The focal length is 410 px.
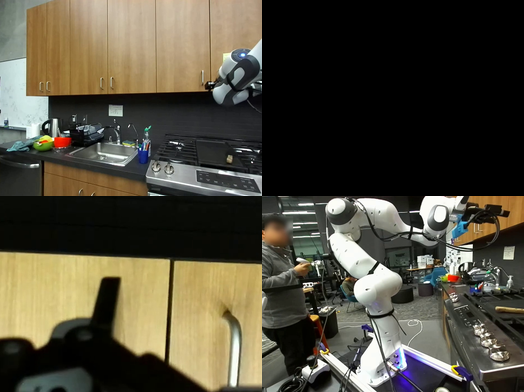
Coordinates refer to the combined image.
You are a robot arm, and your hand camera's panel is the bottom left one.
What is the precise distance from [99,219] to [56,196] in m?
0.080

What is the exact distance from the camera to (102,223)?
0.693m

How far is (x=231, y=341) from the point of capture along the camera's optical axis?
360 mm

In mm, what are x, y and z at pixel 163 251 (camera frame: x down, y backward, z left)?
(-75, -707, -57)

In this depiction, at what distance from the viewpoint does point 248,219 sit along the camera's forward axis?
0.705 m

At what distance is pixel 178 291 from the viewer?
1.249 ft

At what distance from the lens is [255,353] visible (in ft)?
1.298

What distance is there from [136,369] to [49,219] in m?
0.624

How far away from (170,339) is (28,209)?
0.405 meters

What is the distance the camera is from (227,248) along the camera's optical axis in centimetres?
71.1

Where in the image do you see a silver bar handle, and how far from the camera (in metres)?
[235,348], 0.358 metres

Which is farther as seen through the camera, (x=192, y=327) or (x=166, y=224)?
(x=166, y=224)

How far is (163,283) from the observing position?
378mm

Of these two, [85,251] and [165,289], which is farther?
[85,251]

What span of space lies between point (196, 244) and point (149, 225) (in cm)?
9.0

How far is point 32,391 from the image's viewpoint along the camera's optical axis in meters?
0.112

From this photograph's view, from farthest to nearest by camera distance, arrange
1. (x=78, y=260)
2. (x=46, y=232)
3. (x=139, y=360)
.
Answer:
(x=46, y=232) → (x=78, y=260) → (x=139, y=360)

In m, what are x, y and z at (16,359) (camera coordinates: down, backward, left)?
(0.016, -0.107, 0.028)
